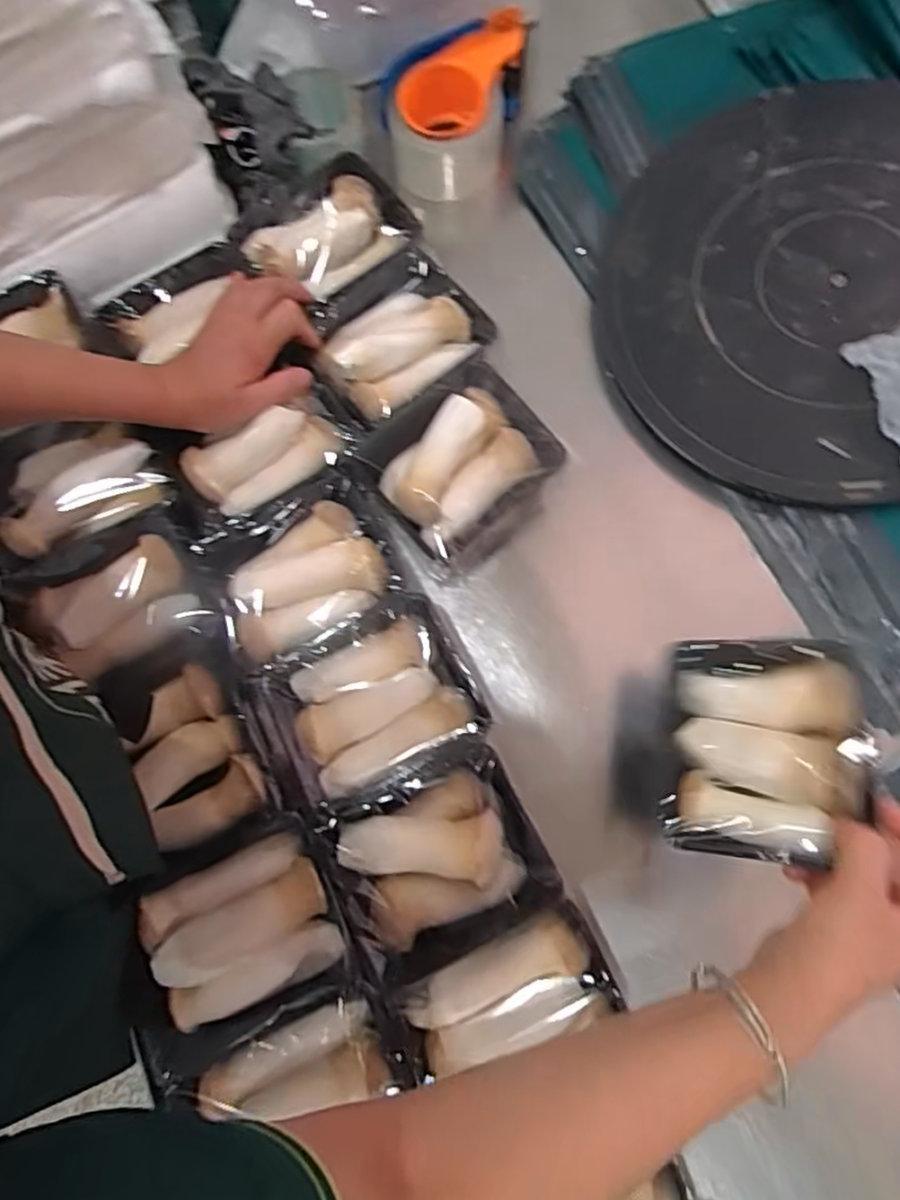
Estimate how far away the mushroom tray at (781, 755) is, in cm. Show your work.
Edge pixels: (766, 639), (766, 861)
True size ≈ 14.6 cm
Size in the image = 861 - 639 = 222 px
Focal length ≈ 660 px
Depth = focal length * true size / size in the image = 660 * 14.6 / 222 = 43.4 cm
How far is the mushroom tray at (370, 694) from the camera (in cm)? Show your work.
Edge pixels: (268, 759), (468, 666)
True size ≈ 17.0 cm
Size in the image = sqrt((468 - 268)^2 + (759 - 666)^2) = 221 px
Depth = focal length * true size / size in the image = 660 * 17.0 / 221 = 50.8 cm
